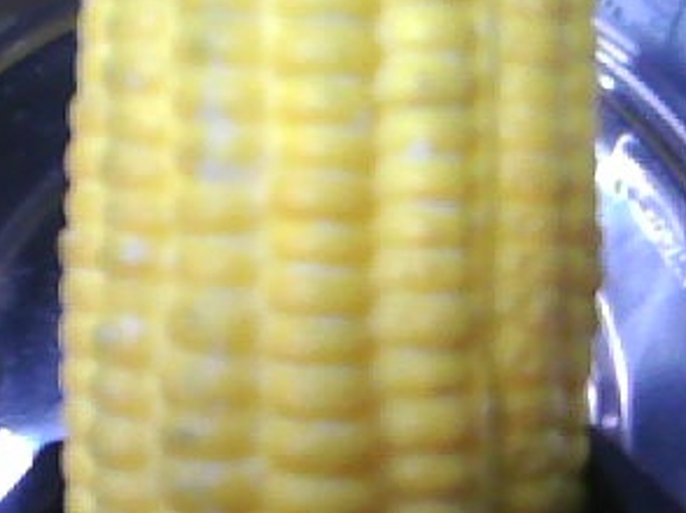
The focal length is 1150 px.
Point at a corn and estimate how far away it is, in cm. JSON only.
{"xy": [330, 241], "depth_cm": 7.7}
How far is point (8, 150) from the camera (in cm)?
21.9
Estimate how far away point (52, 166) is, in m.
0.224
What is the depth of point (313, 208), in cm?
7.7
